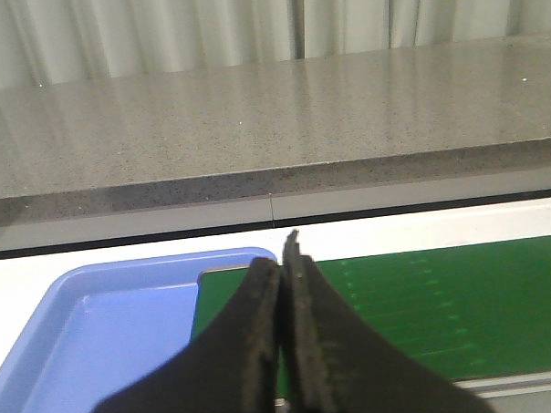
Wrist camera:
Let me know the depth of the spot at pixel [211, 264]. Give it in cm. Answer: It's about 54.4 cm away.
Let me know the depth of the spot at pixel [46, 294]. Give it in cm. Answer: It's about 50.7 cm away.
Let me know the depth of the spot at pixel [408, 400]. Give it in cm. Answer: It's about 5.7 cm away.
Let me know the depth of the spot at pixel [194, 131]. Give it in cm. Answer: It's about 74.3 cm away.
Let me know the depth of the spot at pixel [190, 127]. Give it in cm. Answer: It's about 76.8 cm away.
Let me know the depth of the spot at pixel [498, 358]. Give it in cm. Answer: It's about 33.8 cm away.
